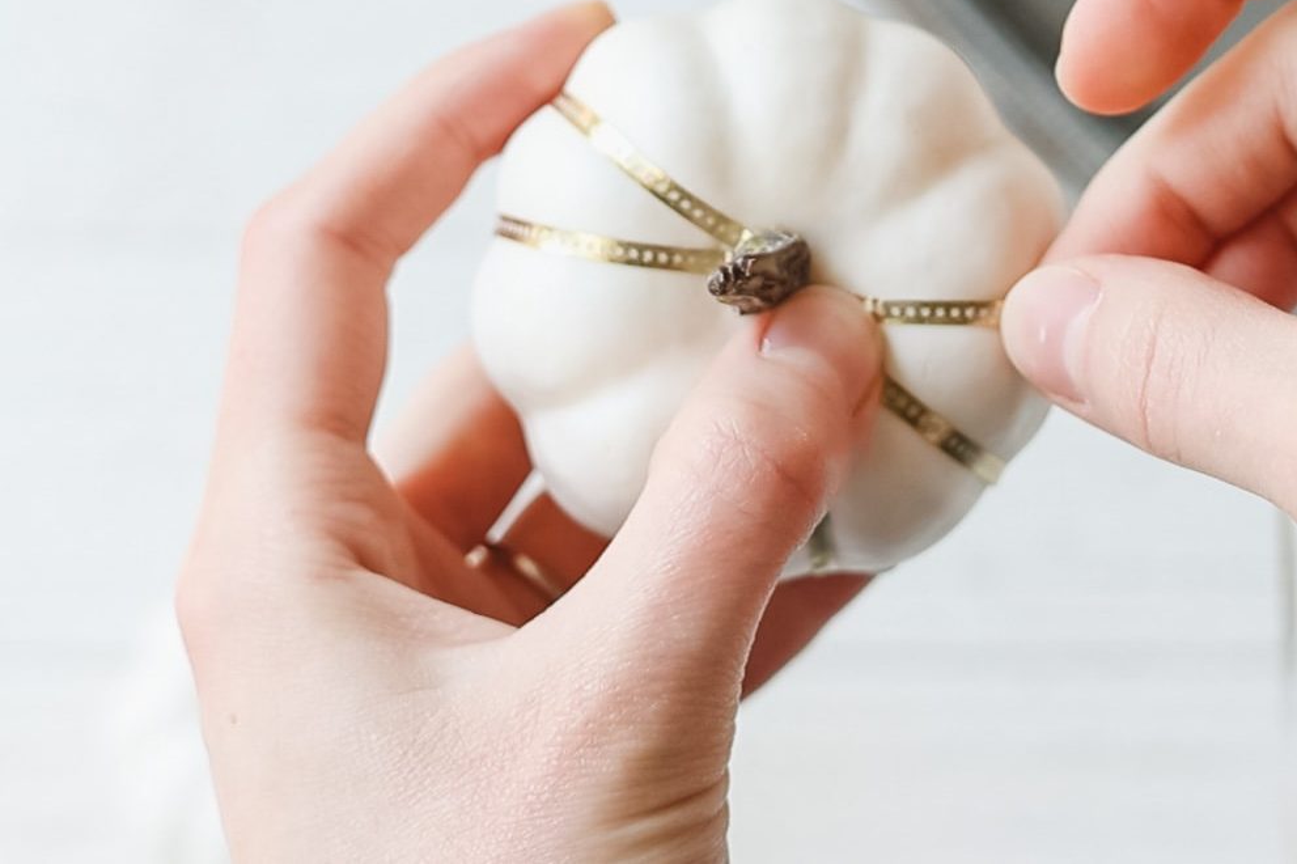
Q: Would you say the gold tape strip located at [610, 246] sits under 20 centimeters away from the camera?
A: no
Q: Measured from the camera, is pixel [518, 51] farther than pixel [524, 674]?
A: yes
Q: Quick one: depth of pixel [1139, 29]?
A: 33.4 centimeters
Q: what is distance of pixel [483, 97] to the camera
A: 36.5 centimeters
